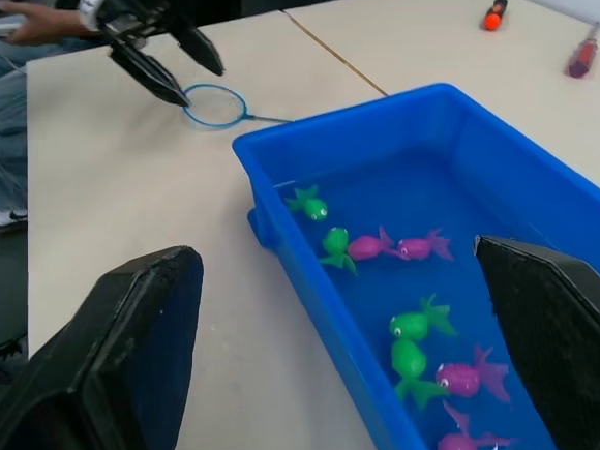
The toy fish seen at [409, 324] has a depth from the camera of 9.3 in.
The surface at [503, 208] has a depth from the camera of 12.0 in.
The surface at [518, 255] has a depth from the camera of 3.1 in.
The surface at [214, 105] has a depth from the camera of 17.8 in.
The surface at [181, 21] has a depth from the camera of 14.2 in.
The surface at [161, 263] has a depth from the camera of 3.2 in.
